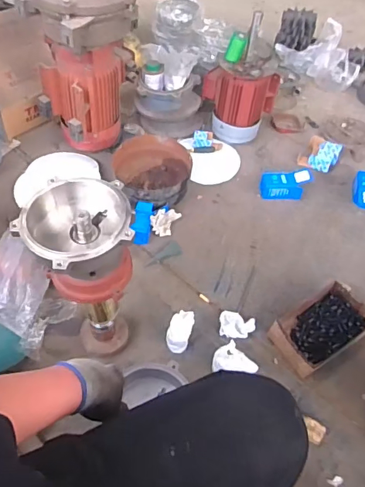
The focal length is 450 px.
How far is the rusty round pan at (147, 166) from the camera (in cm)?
142.8
